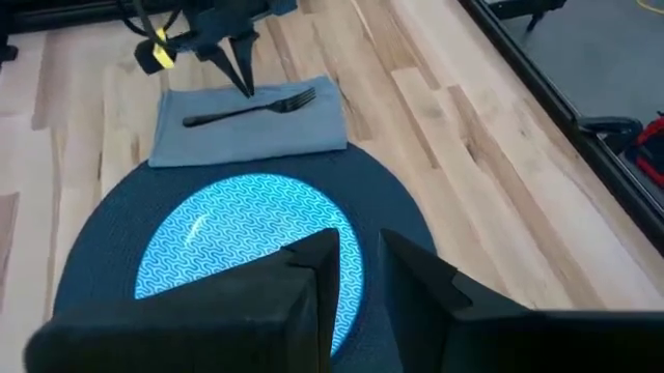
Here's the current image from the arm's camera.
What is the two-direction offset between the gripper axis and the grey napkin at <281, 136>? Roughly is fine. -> 0.07 m left, 0.03 m down
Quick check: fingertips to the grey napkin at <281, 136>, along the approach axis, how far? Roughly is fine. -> about 0.32 m
